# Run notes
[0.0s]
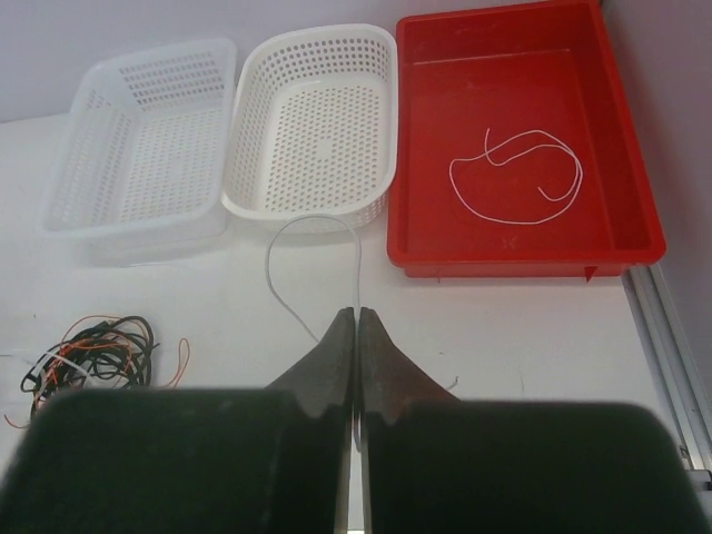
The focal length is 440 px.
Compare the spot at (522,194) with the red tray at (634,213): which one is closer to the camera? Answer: red tray at (634,213)
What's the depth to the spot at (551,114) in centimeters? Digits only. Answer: 64
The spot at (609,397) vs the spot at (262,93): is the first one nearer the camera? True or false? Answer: True
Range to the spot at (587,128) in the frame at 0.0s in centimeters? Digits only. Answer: 61
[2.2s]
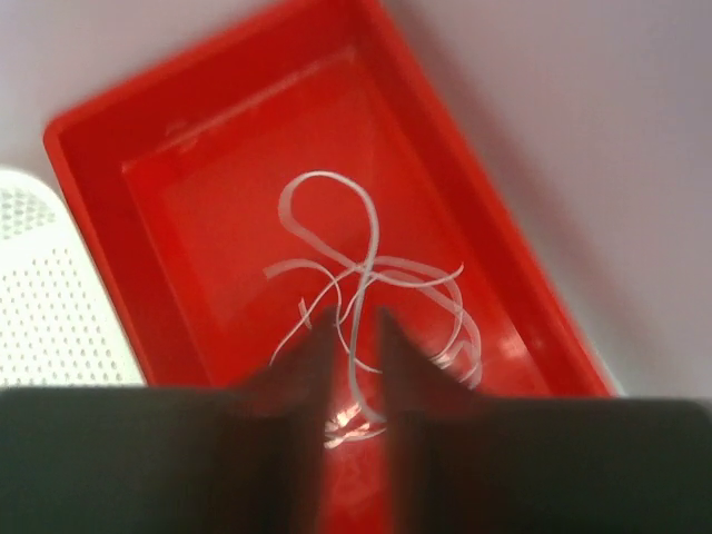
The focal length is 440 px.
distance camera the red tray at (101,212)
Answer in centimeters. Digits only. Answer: 35
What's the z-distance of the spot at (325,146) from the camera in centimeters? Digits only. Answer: 41
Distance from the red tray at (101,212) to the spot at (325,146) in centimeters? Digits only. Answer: 20
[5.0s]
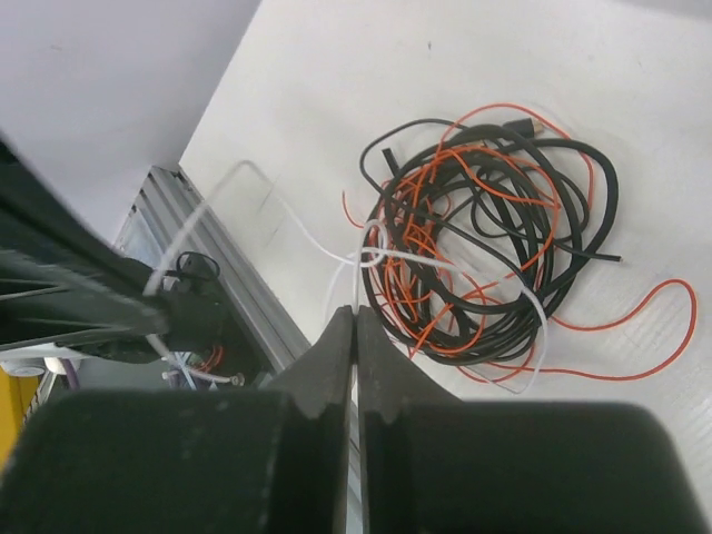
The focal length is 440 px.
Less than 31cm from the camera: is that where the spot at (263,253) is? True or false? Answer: False
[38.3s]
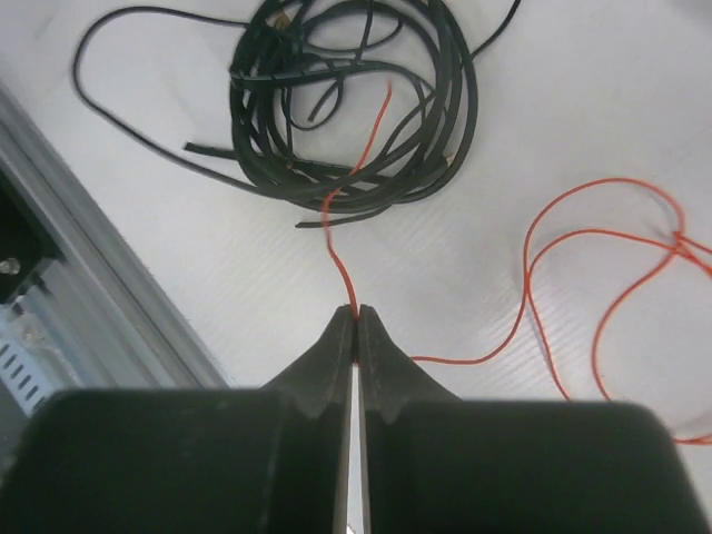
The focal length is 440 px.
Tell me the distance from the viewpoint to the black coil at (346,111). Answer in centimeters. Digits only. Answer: 27
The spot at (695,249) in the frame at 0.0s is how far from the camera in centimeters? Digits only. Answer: 48
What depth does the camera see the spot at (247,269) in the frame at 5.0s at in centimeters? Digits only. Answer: 47
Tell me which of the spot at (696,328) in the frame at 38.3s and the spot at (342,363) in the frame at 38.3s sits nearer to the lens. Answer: spot at (342,363) in the frame at 38.3s
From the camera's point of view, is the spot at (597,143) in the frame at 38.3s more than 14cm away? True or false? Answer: True
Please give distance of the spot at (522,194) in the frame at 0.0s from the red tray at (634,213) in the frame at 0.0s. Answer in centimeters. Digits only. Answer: 14
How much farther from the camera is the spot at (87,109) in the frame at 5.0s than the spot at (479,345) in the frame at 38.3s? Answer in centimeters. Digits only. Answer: 30
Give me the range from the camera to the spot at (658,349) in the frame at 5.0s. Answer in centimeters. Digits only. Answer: 24
